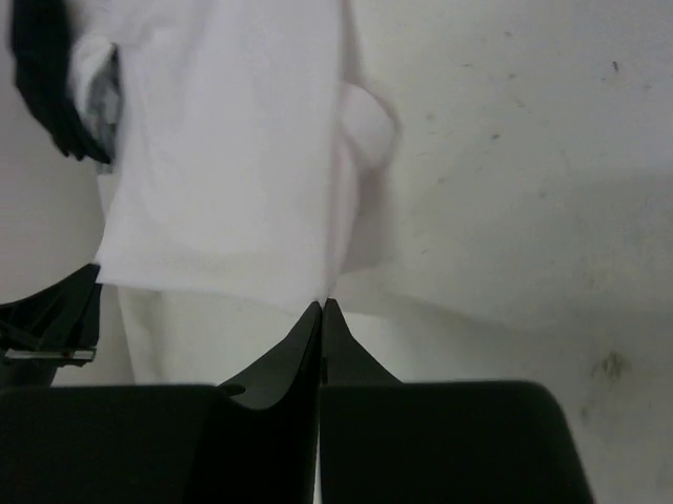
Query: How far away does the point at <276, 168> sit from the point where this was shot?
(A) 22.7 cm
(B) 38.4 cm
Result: (A)
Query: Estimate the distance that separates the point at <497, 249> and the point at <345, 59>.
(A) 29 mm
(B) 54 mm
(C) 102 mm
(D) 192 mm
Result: (C)
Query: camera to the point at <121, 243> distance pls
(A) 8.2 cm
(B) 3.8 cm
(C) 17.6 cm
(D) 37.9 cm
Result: (D)
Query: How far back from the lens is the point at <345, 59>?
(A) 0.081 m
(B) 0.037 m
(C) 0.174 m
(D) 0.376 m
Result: (C)
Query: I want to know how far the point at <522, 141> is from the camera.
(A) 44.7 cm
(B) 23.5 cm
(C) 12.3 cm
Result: (C)
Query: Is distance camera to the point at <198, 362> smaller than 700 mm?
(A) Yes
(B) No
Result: (A)
